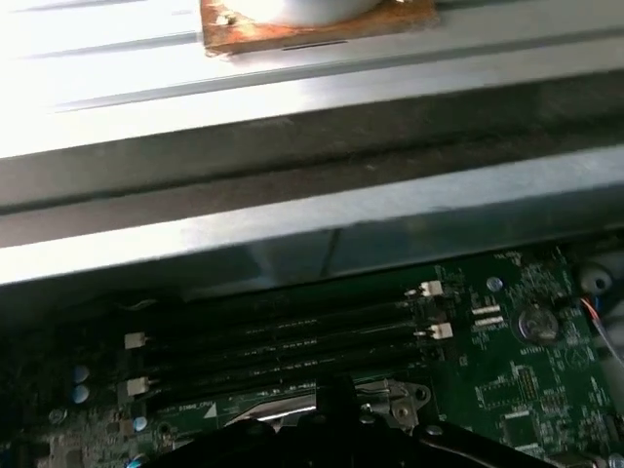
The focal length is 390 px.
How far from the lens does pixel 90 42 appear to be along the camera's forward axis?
0.846 ft

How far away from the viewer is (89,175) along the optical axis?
0.055 metres

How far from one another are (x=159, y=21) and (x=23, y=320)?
0.209 m

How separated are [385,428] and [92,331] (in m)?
0.160

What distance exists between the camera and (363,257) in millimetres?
162

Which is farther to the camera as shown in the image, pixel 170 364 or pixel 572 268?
pixel 572 268

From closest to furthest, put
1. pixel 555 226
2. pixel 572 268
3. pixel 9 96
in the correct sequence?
pixel 555 226 < pixel 572 268 < pixel 9 96

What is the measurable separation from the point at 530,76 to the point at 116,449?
32.6 cm

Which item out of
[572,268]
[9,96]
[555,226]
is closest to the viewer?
[555,226]

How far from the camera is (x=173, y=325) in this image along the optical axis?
0.643 ft

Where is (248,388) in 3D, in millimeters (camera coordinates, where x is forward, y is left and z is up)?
(189, 32, -74)

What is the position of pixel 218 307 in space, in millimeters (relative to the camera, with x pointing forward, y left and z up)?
(199, 48, -35)

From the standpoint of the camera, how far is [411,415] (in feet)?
0.601

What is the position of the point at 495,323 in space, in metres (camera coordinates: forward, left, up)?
(0.201, -0.096, -0.044)

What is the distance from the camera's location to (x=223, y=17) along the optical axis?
0.834 ft

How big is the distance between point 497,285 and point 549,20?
19.7 centimetres

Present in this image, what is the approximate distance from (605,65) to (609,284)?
150mm

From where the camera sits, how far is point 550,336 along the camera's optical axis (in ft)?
0.637

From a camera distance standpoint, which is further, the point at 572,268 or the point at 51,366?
the point at 572,268

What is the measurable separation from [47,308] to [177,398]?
72 mm

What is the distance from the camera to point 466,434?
0.328 ft

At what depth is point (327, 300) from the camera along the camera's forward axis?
201 mm
